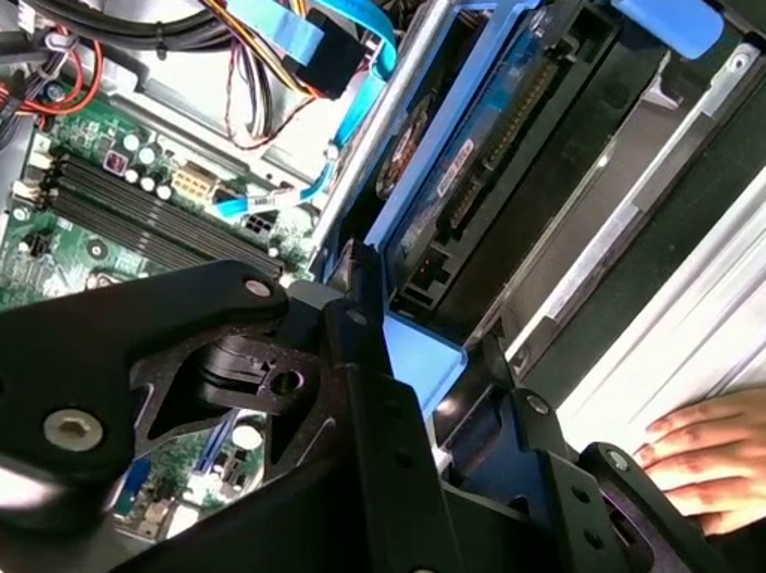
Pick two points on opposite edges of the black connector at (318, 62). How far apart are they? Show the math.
Real size ≈ 1.4 cm
Endpoints: (305, 83), (341, 28)
Size in pixels = √((341 − 305)² + (83 − 28)²) = 66 px
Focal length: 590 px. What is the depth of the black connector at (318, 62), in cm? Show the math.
Depth = focal length × real size / size in pixels = 590 × 1.4 / 66 = 12.5 cm
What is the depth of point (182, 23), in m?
0.252
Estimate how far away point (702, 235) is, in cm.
18.1
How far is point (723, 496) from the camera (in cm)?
39.6
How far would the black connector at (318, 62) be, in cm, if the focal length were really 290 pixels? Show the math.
Depth = focal length × real size / size in pixels = 290 × 1.4 / 66 = 6.2 cm
